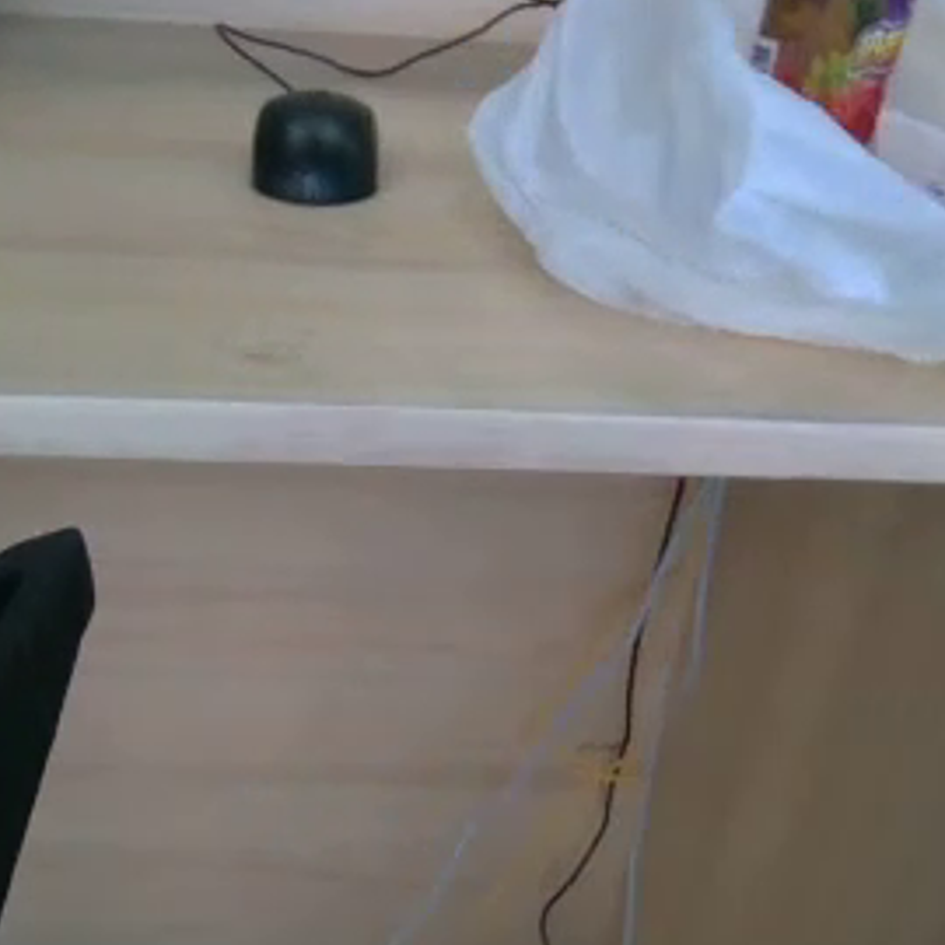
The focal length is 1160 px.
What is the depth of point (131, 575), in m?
0.940
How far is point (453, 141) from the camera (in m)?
0.547
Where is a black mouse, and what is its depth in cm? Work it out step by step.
Location: (309, 134)
Endpoints: (253, 148), (376, 148)
Size in pixels = 376 - 253 = 123 px
Actual size ≈ 5.0 cm
Distance from the camera = focal length × actual size / size in pixels = 1160 × 5.0 / 123 = 47.2 cm
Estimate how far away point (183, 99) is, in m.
0.576
